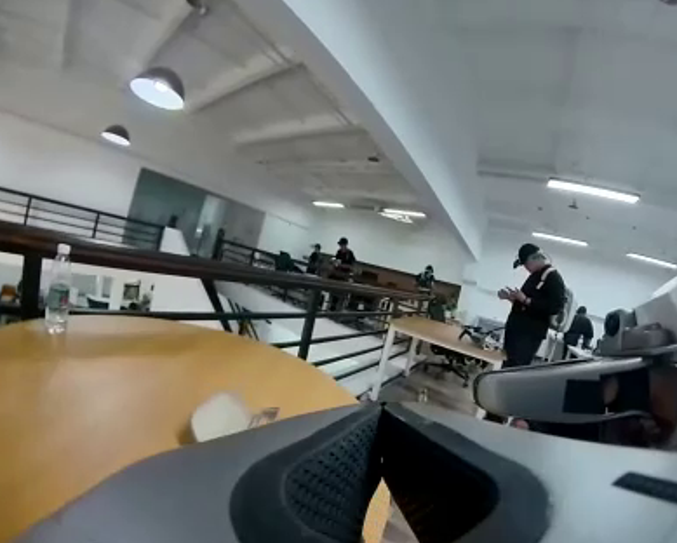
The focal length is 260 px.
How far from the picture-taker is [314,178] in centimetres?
679.0

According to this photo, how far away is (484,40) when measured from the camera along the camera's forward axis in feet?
6.081

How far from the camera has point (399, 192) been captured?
603.4 cm

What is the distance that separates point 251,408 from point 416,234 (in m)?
6.362

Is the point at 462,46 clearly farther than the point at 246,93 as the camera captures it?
No

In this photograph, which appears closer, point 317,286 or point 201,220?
point 317,286

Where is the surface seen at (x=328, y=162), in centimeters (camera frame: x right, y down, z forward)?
(-27.7, -248.0, 577.5)

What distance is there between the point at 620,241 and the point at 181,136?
33.924ft

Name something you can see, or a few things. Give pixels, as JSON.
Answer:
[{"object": "person", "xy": [529, 305]}]

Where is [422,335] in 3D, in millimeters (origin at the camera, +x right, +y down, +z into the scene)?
(670, 521, 2021)

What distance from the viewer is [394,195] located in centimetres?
621.0

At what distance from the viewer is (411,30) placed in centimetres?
160.6

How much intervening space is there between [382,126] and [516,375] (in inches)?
76.90

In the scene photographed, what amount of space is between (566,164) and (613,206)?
1.568 metres

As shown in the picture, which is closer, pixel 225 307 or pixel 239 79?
pixel 239 79

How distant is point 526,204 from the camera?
182.76 inches

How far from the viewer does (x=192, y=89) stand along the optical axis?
422.5 centimetres

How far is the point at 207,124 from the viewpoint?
5.506 metres
